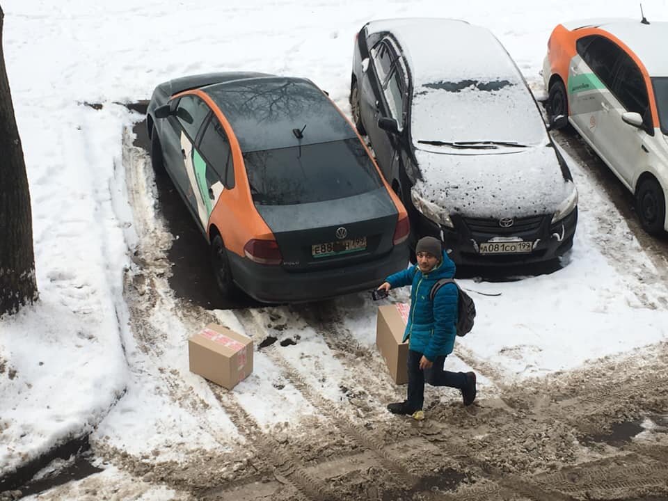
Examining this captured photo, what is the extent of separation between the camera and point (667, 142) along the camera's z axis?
18.6 metres

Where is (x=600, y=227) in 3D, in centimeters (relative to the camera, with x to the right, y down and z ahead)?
(310, -26, 1925)

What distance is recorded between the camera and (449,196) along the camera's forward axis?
1683 cm

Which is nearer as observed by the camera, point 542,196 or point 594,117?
point 542,196

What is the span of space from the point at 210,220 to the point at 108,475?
15.4 ft

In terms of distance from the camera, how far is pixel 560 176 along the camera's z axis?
1747 cm

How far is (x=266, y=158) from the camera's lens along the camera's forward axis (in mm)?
15469

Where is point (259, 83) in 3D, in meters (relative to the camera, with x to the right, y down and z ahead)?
(-0.79, -1.78, 17.61)

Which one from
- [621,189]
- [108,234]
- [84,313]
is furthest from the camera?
[621,189]

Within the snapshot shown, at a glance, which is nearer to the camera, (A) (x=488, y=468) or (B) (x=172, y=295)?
(A) (x=488, y=468)

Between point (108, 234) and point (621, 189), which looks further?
point (621, 189)

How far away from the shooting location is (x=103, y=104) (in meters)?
23.2

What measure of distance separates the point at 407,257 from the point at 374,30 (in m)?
7.30

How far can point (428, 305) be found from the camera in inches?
474

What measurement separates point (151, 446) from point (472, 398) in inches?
105

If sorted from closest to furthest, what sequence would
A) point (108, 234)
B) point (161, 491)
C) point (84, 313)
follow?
point (161, 491) < point (84, 313) < point (108, 234)

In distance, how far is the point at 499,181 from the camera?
55.8ft

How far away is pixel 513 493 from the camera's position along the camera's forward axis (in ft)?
37.9

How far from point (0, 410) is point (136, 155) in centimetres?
930

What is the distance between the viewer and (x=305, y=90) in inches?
690

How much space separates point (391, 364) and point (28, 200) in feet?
10.9

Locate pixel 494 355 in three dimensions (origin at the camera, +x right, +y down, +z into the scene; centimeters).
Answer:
(143, 94, 1471)

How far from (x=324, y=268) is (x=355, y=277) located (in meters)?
0.36
